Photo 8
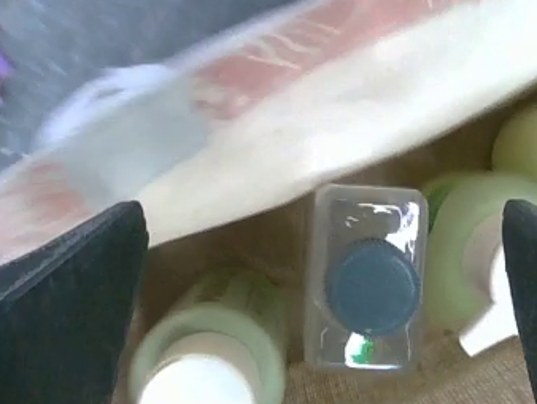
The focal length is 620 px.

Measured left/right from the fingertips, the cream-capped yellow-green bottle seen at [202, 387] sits 4.8 centimeters left.
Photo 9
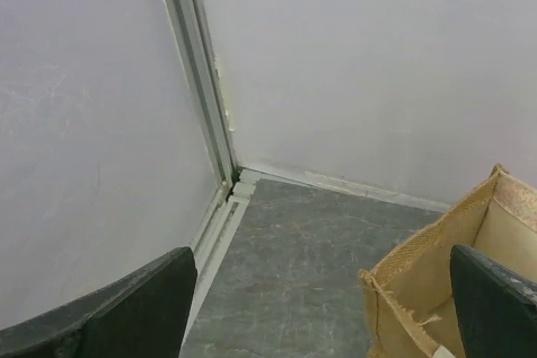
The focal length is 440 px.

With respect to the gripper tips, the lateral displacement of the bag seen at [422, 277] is 9.2 centimeters right.
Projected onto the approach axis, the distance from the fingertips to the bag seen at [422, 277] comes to 12.4 centimeters.
